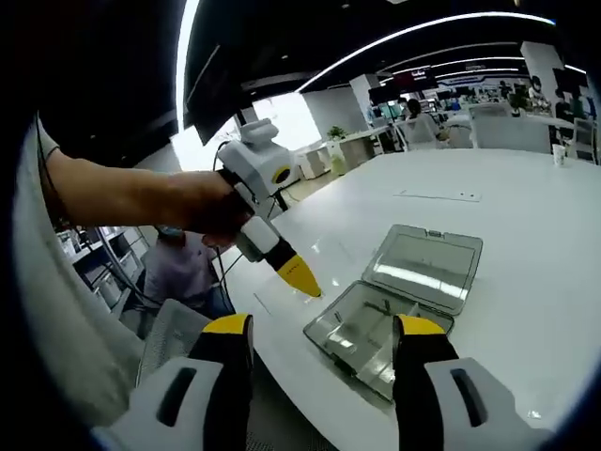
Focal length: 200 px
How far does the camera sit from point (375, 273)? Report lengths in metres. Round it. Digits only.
0.3

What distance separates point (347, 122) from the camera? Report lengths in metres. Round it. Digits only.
5.1

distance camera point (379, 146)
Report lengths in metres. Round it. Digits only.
3.6

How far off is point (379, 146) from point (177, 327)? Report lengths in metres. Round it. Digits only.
4.1

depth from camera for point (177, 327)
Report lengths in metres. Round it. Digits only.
0.2

